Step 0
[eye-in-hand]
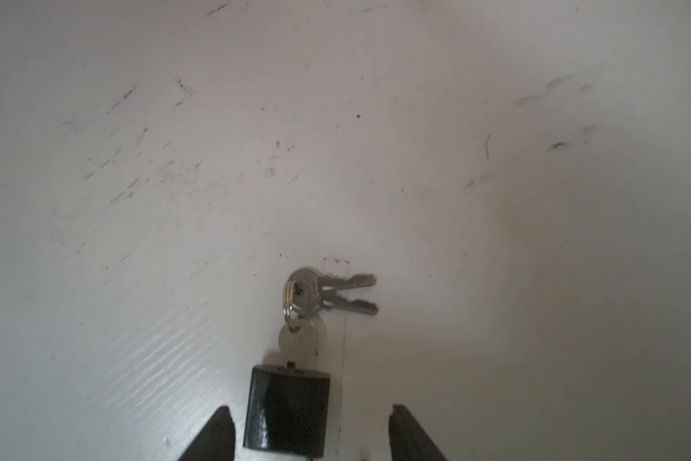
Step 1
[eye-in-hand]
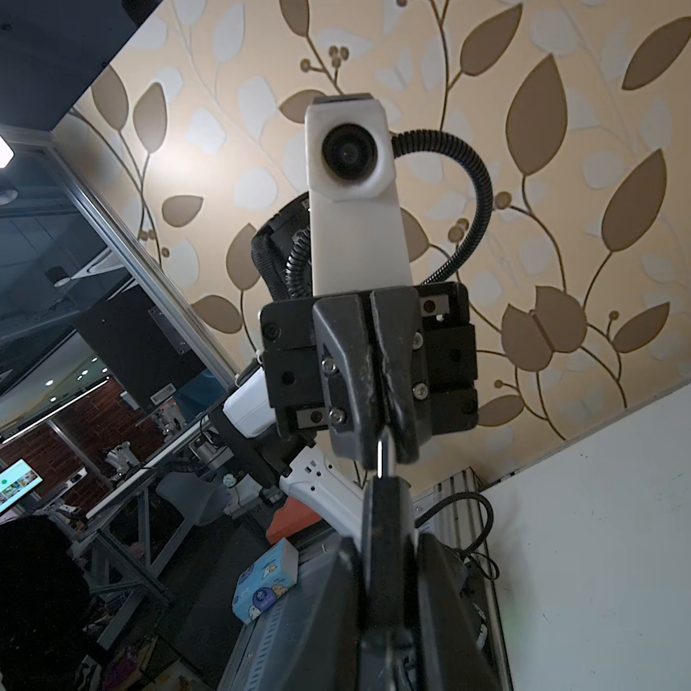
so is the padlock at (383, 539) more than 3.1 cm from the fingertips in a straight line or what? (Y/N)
N
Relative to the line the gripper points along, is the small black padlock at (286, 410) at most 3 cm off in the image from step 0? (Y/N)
Y
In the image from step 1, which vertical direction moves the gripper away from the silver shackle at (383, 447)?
down
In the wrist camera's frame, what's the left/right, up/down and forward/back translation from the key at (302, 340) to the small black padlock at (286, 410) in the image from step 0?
0.6 cm to the left / 2.2 cm down / 1.2 cm back
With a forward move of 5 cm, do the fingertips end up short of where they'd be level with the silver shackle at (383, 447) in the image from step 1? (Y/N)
N
